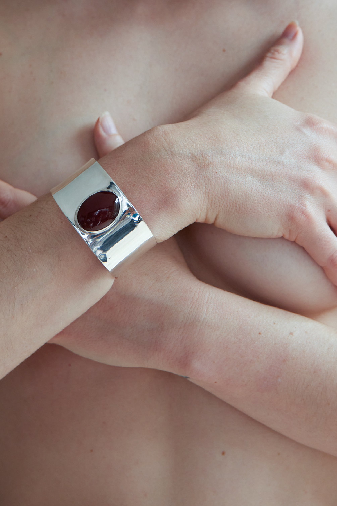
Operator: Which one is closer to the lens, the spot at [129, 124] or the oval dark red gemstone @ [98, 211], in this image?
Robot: oval dark red gemstone @ [98, 211]
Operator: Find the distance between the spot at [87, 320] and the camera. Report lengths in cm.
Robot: 34.6
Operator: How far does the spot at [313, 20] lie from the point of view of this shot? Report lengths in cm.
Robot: 38.9
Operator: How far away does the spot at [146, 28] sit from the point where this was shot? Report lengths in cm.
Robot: 39.1
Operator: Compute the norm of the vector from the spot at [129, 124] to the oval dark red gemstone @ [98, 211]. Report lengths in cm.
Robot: 12.3
